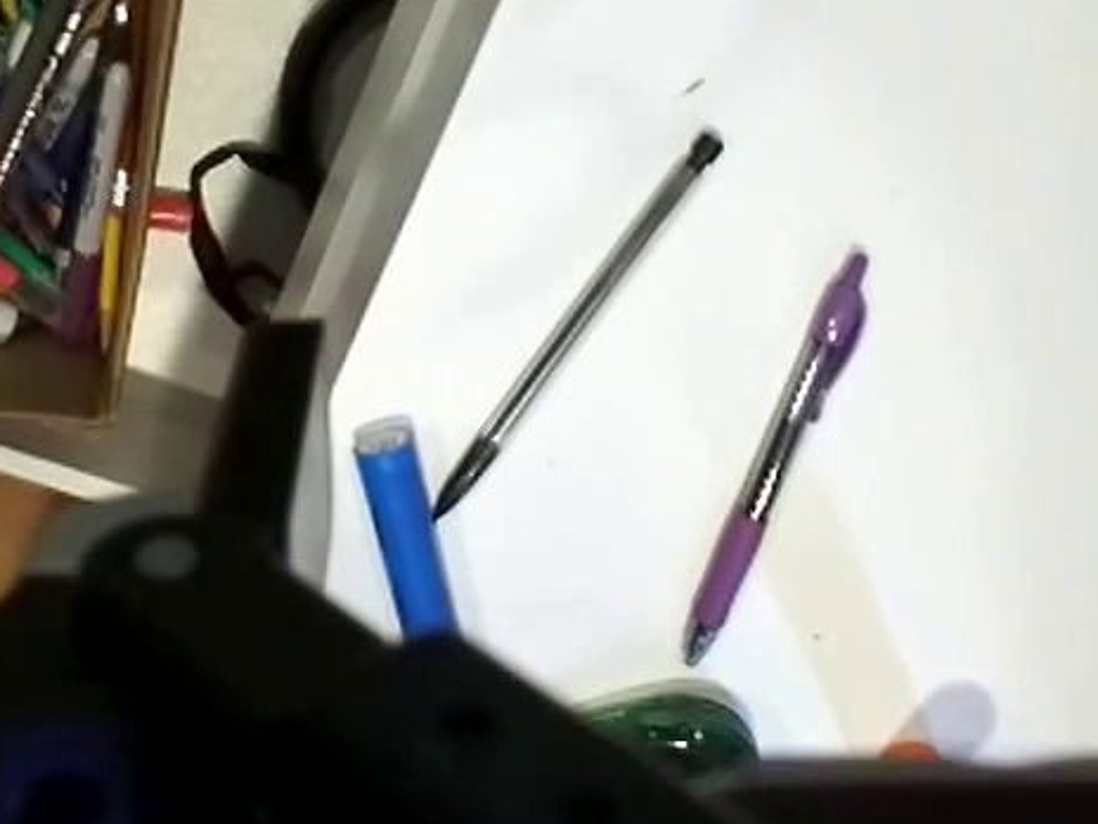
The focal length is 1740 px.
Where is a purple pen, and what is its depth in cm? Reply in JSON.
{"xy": [843, 313], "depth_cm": 54.0}
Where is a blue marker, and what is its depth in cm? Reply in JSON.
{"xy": [391, 436], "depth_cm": 53.1}
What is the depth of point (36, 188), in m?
0.740
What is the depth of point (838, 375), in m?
0.548
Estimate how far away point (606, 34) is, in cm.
51.6
